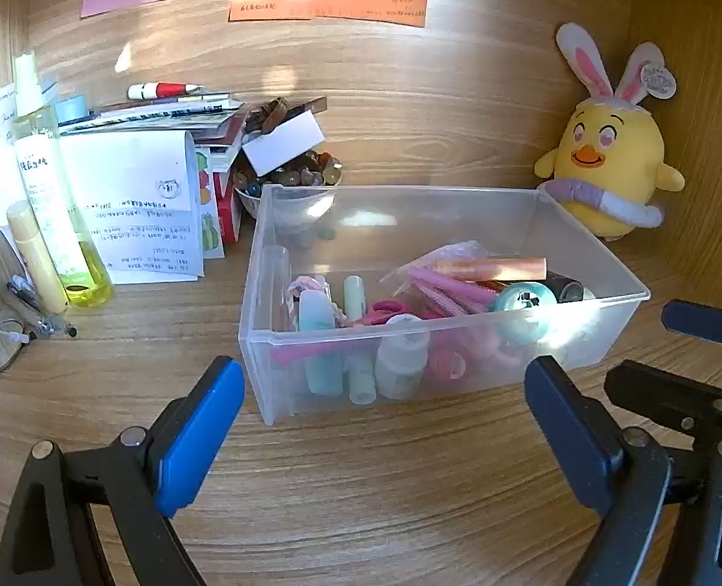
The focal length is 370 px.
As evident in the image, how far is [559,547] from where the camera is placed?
14.2 centimetres

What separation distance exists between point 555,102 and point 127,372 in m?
0.556

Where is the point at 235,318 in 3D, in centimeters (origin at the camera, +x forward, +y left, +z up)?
(27.1, 9.6, -2.1)

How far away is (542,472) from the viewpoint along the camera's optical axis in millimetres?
180

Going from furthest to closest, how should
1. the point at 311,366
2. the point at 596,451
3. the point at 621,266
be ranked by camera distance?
1. the point at 621,266
2. the point at 311,366
3. the point at 596,451

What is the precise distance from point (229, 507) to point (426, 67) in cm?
43.3

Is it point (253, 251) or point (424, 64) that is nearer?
point (253, 251)

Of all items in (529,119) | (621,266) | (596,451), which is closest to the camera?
(596,451)

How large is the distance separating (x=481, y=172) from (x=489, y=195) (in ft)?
0.548

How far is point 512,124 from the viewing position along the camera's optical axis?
0.408 meters

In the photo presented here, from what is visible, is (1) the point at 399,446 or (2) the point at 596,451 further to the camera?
(1) the point at 399,446

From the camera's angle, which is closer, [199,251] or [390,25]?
[199,251]

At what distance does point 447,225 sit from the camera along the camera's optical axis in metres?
0.317

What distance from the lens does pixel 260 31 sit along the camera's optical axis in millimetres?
294

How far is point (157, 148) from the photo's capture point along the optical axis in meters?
0.211

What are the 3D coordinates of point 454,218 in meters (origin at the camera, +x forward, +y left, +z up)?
(0.313, -0.082, 0.066)

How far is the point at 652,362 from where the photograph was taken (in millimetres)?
239

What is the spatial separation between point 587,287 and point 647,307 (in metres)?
0.119

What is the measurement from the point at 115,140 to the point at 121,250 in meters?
0.104

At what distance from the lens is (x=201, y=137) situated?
254 millimetres

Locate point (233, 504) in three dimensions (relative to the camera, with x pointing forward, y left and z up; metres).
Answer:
(0.163, 0.068, -0.113)

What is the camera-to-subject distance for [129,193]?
0.767 feet

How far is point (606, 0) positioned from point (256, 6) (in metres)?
0.451
